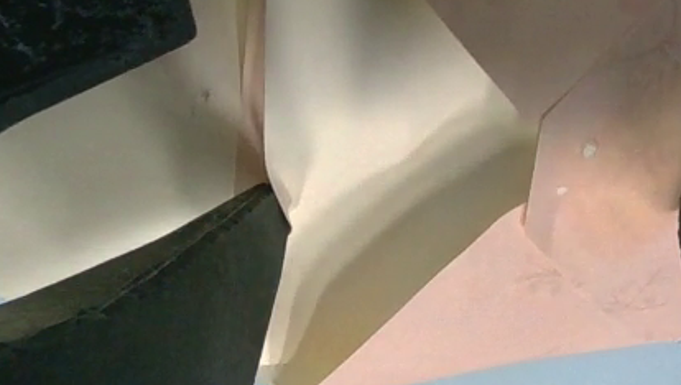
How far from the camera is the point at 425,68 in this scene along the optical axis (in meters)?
0.135

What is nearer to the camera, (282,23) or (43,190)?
(282,23)

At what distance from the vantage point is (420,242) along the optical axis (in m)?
0.158

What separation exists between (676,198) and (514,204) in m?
0.038

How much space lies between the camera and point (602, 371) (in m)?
0.198

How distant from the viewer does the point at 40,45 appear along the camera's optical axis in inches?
4.06

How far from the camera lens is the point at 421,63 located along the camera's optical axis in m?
0.135

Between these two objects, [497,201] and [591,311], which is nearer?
[497,201]

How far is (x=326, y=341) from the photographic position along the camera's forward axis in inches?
7.03

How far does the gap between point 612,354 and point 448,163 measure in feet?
0.293

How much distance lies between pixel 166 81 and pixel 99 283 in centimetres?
7.3

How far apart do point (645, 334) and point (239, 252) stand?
0.381 feet

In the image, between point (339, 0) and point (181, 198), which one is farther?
point (181, 198)

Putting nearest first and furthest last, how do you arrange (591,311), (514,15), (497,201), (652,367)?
1. (514,15)
2. (497,201)
3. (591,311)
4. (652,367)

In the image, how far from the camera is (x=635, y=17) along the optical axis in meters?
0.132

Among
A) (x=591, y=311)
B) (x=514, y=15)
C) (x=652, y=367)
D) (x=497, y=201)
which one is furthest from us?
(x=652, y=367)

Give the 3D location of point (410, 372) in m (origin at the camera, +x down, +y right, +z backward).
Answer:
(0.046, 0.019, -0.186)

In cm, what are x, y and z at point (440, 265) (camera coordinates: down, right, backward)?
(1.6, 2.3, -16.1)

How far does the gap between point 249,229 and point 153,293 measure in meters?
0.035

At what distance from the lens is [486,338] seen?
179mm

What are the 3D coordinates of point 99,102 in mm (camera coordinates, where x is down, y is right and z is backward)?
(-20, -52, -169)

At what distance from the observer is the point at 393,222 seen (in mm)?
156

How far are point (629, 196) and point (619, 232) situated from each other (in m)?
0.010
